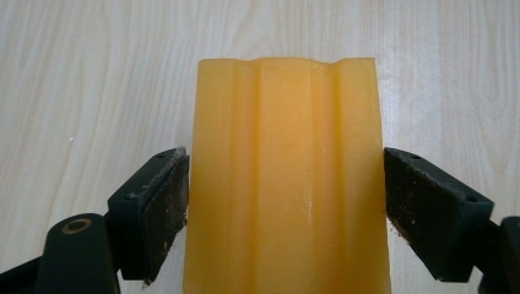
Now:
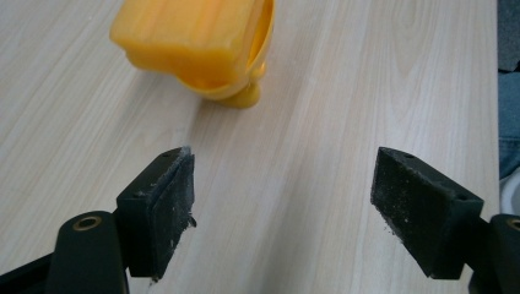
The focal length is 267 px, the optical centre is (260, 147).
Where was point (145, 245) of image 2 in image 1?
on the gripper
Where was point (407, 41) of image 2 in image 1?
[494, 122]
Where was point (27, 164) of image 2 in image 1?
out of view
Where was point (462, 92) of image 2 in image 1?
out of view
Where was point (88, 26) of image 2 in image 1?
[73, 153]
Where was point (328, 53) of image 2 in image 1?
hidden
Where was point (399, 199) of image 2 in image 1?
on the gripper
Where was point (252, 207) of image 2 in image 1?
out of view
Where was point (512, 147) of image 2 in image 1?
out of view
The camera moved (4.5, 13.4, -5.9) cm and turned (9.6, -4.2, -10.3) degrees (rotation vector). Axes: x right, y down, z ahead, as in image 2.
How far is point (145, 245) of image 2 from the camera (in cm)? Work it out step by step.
Same point in image 1: it moves with the camera, so can't triangulate
Depth by eye ≈ 6.8 cm
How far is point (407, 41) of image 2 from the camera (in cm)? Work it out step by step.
Same point in image 1: (494, 122)
Lens distortion: small
Corrected for the turn = (494, 122) rotated by (-9.6, 4.2, 10.3) degrees = (531, 214)
Shift in y = 214 - 41 = 173 px
Pixels from centre = 214 - 147 = 67 px
Depth = (focal length × move down - pixels from centre × move ahead) / shift = (267 × 13.4 - 67 × (-5.9)) / 173 = (3577.8 - (-395.3)) / 173 = 3973.1 / 173 = 23.0 cm
